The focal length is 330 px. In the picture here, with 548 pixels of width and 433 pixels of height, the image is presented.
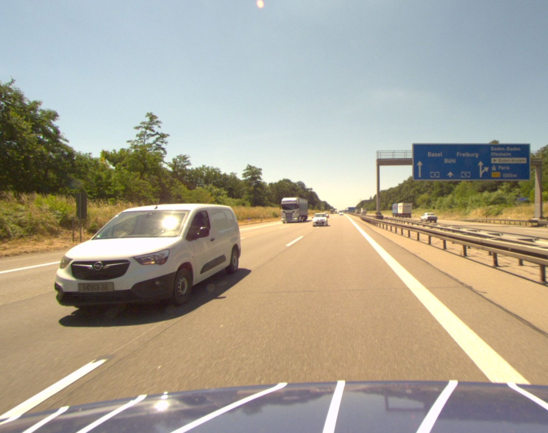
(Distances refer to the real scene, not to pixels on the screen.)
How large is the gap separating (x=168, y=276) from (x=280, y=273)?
3939 mm

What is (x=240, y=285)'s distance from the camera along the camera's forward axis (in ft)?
26.6

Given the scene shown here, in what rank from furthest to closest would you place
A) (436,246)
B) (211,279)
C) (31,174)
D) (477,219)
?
1. (477,219)
2. (31,174)
3. (436,246)
4. (211,279)

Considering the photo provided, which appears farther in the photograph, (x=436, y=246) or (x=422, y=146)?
(x=422, y=146)

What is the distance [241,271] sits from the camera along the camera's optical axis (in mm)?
9916

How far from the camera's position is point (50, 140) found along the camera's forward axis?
34775 mm

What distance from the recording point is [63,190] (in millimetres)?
37222

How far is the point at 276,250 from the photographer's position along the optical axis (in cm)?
1479

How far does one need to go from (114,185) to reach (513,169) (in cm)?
4510

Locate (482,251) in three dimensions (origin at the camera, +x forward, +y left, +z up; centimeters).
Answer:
(752, -533, -90)

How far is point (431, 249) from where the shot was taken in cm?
1213

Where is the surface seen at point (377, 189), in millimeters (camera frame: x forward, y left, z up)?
(38452, -12850, 3249)

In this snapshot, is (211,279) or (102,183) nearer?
(211,279)

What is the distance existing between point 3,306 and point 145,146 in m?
41.9

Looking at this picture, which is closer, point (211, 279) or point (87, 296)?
point (87, 296)

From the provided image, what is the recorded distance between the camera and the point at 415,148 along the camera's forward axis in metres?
37.3

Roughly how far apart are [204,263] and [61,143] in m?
33.5

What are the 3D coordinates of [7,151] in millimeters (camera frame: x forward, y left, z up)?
(27473, 17848, 4498)

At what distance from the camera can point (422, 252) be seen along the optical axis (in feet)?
37.9

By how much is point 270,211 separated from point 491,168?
49507 millimetres

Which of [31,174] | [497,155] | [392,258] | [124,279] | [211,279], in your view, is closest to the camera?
[124,279]

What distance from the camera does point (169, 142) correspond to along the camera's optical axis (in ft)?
183

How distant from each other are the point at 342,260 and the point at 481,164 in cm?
3460
